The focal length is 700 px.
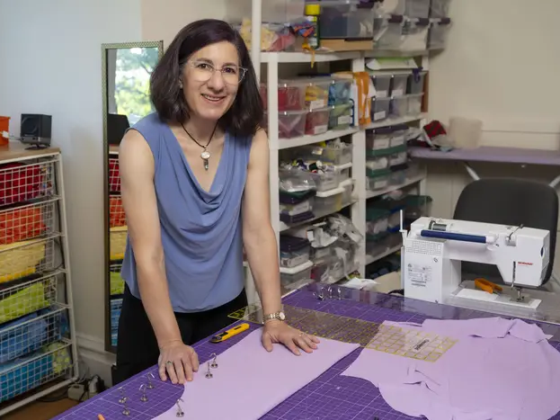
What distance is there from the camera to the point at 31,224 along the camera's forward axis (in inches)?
110

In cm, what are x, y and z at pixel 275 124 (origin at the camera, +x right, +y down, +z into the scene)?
(-2, -34, 277)

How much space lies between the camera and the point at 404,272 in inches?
78.1

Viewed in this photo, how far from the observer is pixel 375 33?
132 inches

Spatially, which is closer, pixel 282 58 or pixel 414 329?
pixel 414 329

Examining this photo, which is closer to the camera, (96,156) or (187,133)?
(187,133)

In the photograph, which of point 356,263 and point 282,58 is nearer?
point 282,58

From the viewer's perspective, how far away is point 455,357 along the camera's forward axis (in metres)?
1.56

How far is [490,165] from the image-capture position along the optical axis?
399cm

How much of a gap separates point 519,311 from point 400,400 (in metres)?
0.66

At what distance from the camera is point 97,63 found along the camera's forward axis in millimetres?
2743

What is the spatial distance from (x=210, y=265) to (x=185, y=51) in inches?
21.3

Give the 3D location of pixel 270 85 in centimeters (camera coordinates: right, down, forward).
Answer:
(-4, -48, 273)

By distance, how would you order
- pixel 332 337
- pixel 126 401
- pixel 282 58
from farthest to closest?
1. pixel 282 58
2. pixel 332 337
3. pixel 126 401

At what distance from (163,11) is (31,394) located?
1.69m

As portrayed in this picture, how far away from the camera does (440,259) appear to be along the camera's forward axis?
6.32ft

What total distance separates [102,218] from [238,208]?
123 cm

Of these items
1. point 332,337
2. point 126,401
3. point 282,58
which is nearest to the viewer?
point 126,401

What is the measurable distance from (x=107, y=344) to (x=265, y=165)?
1.45 m

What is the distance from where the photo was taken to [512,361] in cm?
154

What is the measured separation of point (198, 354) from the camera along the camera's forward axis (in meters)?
1.59

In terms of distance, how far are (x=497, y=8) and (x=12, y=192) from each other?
272 cm

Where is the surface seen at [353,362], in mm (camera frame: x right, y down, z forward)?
(161, 333, 1533)
